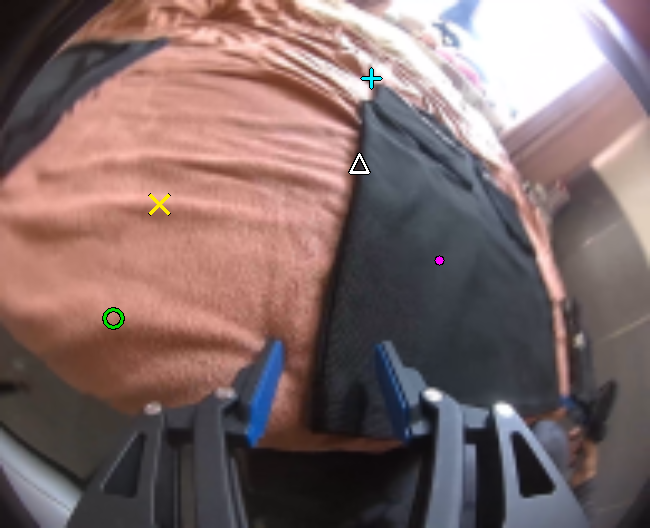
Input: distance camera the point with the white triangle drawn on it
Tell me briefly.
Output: Close to 20.3 centimeters.
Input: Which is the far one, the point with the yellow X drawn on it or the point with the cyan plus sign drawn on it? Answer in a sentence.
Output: the point with the cyan plus sign drawn on it
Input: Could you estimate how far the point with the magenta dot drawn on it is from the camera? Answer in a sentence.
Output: The point with the magenta dot drawn on it sits about 20.0 centimeters away.
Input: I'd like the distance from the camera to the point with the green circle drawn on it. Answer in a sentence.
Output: I'd estimate 7.3 centimeters.
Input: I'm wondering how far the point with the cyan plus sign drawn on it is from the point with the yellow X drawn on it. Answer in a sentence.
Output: I'd say 54.7 centimeters.
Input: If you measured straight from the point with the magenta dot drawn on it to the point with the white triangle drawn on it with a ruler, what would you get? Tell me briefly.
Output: Approximately 11.1 centimeters.
